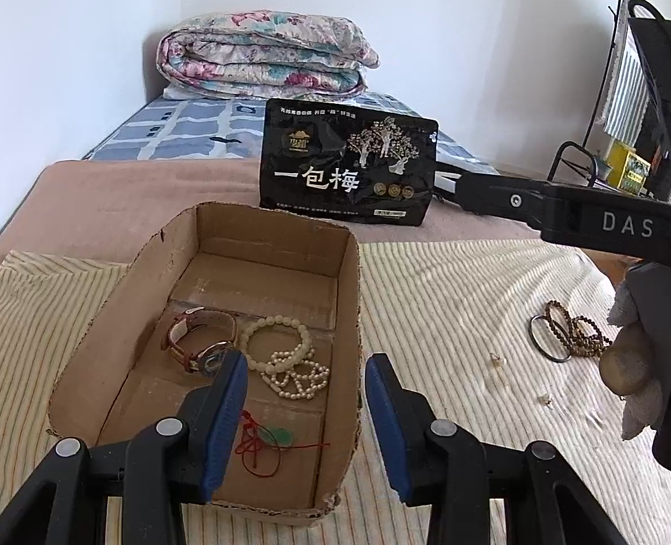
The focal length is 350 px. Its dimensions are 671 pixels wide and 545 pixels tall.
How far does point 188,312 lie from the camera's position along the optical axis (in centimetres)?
26.6

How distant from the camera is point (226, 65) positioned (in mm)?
943

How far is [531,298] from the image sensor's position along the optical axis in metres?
0.400

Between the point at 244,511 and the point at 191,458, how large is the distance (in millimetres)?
101

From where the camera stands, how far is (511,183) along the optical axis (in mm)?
132

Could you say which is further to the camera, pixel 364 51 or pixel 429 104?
pixel 429 104

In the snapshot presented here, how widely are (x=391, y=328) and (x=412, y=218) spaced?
0.212 meters

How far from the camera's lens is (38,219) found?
34.7 cm

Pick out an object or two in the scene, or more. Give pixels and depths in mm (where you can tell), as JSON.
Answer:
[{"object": "white bead bracelet", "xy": [286, 352]}, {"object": "cardboard box", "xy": [348, 312]}, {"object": "dark ring", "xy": [535, 341]}, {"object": "brown-strap watch", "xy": [201, 341]}, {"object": "green pendant", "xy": [269, 439], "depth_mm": 214}]

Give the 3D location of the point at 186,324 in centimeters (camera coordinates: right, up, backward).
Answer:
(-12.2, -4.3, -26.6)

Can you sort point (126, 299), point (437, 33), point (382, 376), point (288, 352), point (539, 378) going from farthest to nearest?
point (437, 33), point (539, 378), point (288, 352), point (126, 299), point (382, 376)

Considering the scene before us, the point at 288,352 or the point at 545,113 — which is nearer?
the point at 288,352

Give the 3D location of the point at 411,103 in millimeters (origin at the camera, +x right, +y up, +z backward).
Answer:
(406, 870, -1626)

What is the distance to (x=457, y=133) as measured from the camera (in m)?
1.785

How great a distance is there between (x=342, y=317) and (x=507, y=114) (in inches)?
79.55

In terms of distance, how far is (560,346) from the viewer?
1.122ft

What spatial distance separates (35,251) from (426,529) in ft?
1.576

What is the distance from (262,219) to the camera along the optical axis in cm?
33.4
